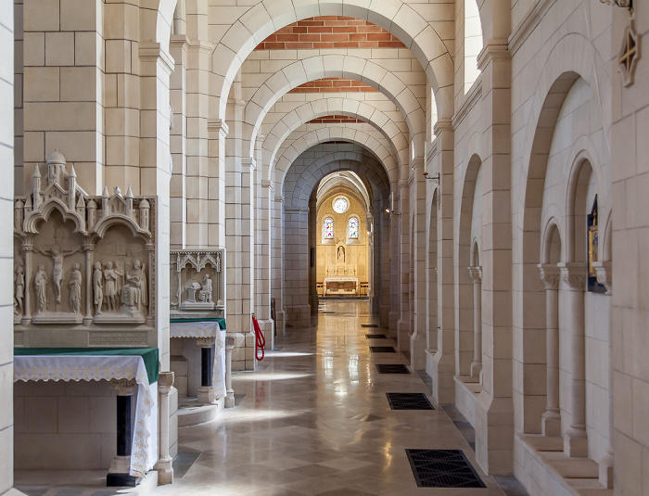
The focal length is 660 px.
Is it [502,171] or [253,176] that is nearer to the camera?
[502,171]

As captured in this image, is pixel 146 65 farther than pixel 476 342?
No

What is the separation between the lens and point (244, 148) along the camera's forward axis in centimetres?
1390

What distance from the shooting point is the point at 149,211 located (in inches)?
232

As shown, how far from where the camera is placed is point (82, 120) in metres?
6.00

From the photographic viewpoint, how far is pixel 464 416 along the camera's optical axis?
921 centimetres

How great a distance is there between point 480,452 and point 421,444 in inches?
41.0

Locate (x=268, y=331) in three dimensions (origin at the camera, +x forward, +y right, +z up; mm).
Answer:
(16750, -1416, -2106)

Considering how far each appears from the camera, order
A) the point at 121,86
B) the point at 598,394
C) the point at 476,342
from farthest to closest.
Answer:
the point at 476,342
the point at 121,86
the point at 598,394

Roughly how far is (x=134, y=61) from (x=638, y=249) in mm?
5002

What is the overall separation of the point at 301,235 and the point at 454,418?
15.3 metres

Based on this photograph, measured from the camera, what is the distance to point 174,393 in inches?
283

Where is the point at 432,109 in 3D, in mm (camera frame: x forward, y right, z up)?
(12211, 1987, 2542)

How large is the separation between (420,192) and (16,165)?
870 centimetres

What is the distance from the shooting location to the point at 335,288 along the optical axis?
4156 centimetres

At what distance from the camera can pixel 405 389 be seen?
11.4 meters

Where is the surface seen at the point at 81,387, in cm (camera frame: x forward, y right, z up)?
(591, -217, -124)

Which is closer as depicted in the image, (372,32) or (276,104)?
(372,32)

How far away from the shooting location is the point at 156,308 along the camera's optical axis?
5906 millimetres

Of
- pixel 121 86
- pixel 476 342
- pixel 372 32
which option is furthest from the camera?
pixel 372 32

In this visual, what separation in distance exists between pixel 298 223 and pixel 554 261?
721 inches

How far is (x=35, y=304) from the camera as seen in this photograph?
19.2ft

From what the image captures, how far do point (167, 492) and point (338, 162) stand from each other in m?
19.9
